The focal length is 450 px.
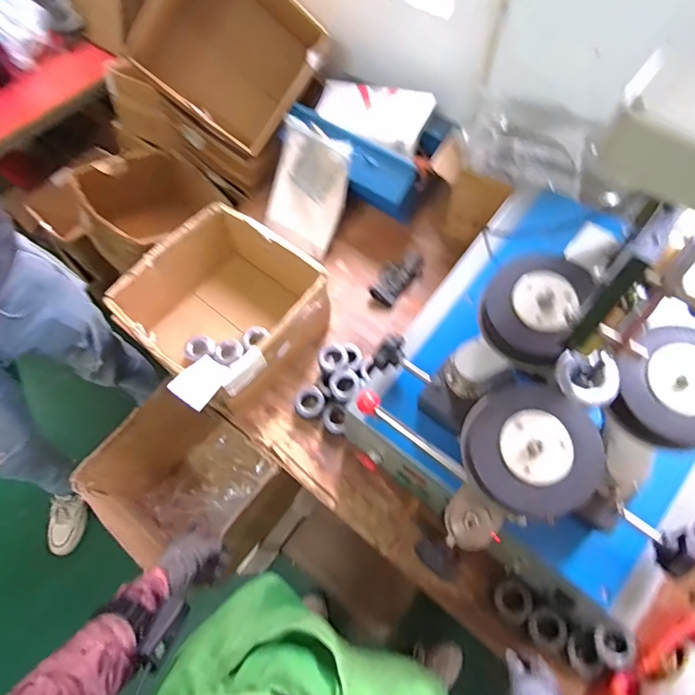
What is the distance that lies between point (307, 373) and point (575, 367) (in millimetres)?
603

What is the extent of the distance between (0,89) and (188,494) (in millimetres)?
1435

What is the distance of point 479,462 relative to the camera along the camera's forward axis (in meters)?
0.485

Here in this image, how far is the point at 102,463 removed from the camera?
0.927 m

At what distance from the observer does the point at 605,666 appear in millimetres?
684

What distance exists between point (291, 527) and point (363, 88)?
1231 mm

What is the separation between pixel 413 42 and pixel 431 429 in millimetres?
858

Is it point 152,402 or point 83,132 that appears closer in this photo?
point 152,402

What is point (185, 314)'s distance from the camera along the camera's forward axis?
1.033 m

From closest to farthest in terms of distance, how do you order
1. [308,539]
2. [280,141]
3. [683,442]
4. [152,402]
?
1. [683,442]
2. [152,402]
3. [280,141]
4. [308,539]

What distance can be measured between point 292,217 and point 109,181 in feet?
1.876

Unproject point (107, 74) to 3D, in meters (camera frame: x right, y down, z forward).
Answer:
(-0.722, -0.821, 1.352)

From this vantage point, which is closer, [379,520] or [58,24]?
[379,520]

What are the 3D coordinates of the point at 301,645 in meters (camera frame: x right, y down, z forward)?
(-0.052, 0.331, 0.499)

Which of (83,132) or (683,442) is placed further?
(83,132)

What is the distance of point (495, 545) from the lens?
0.724 meters

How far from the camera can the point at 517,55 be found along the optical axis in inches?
33.66

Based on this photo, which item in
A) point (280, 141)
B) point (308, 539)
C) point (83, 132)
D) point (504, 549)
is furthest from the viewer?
point (83, 132)

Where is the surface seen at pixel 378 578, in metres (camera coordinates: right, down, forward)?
(0.088, 0.657, 1.276)

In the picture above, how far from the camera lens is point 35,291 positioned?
796mm

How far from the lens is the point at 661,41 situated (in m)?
0.735

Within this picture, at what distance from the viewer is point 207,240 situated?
979mm

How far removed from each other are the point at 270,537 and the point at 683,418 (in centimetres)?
119.9
